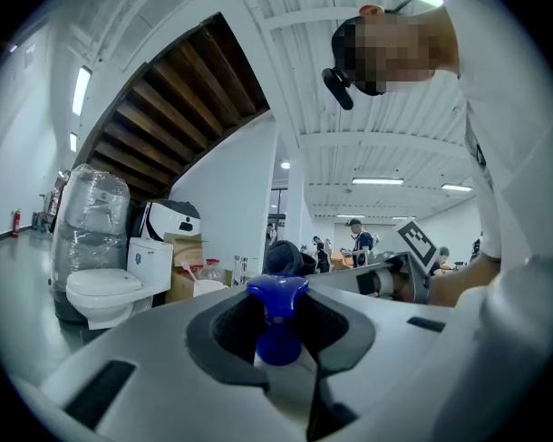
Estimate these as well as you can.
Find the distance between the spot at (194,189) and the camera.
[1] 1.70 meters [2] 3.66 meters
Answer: 1
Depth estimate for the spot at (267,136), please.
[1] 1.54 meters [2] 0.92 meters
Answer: 1
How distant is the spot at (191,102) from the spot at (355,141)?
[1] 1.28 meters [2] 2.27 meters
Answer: 2
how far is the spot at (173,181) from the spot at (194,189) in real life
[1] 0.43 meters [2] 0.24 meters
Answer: 1
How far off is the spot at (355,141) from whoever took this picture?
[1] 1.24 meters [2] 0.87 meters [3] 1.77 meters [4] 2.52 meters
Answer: 3
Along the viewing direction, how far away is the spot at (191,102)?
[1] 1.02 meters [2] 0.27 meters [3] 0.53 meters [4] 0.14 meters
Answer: 1
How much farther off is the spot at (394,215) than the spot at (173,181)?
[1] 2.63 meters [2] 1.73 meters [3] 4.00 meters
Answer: 1
